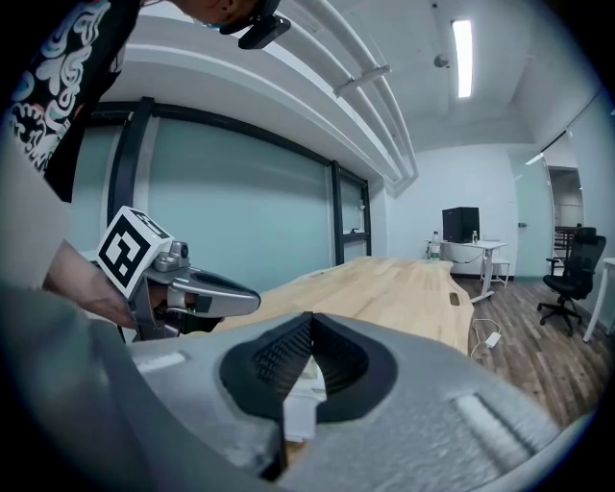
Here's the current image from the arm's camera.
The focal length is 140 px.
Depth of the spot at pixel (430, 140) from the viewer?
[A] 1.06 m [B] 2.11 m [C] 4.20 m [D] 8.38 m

[B]

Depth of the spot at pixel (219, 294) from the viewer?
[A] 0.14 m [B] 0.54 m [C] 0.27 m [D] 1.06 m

[A]

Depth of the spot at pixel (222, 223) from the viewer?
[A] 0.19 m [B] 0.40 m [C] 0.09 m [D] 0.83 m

[D]

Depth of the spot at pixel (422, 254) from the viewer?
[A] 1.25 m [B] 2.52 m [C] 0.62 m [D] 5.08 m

[B]

